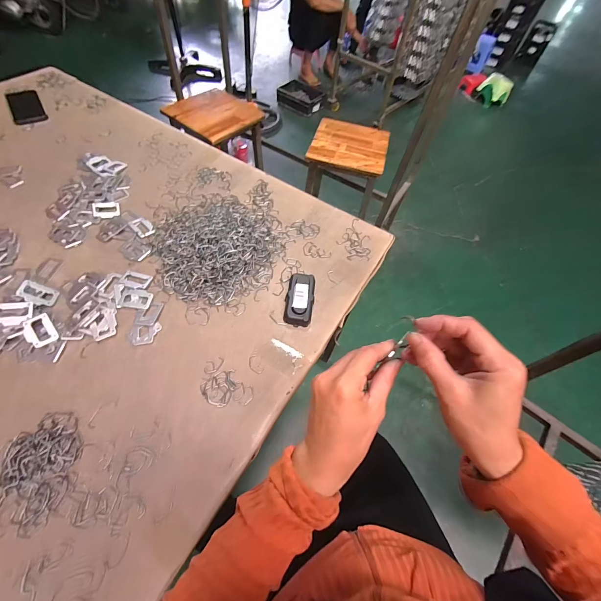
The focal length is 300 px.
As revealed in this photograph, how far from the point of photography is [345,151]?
3.852 feet

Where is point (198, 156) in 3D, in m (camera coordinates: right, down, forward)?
(-0.271, -0.382, 0.797)

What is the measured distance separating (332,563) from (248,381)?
0.826 feet

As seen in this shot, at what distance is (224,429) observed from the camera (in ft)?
1.46

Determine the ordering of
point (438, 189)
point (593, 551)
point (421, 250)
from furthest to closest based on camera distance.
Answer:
point (438, 189), point (421, 250), point (593, 551)

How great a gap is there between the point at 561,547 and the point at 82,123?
1.23 m

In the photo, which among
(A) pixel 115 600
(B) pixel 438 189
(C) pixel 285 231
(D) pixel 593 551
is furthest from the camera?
(B) pixel 438 189

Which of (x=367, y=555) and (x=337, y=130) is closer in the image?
(x=367, y=555)

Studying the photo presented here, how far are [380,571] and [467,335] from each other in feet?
0.94

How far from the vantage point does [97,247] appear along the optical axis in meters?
0.61

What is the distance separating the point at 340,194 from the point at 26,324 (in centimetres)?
182.4

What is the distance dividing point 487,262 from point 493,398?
1812 millimetres

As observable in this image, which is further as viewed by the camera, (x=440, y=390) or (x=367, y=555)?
(x=367, y=555)

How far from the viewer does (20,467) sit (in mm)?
390

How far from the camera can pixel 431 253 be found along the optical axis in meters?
1.73

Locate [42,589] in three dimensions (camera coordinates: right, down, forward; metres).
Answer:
(-0.292, 0.327, 0.339)

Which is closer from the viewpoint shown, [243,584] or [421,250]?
[243,584]

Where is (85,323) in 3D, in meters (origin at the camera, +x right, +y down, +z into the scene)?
(-0.355, 0.038, 0.496)

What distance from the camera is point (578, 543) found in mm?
213

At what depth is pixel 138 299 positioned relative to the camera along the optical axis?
1.782 feet

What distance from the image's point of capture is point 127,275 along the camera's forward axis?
569 mm

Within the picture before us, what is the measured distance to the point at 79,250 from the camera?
1.968 ft

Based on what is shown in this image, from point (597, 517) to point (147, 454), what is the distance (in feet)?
1.58
